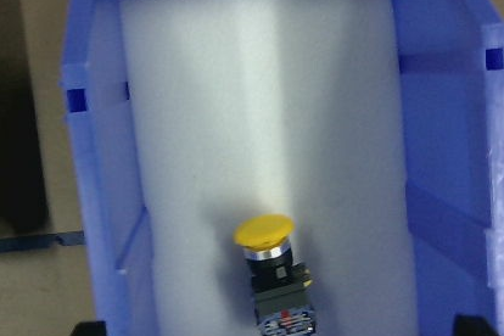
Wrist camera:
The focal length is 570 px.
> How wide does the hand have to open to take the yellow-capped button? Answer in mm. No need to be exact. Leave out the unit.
35
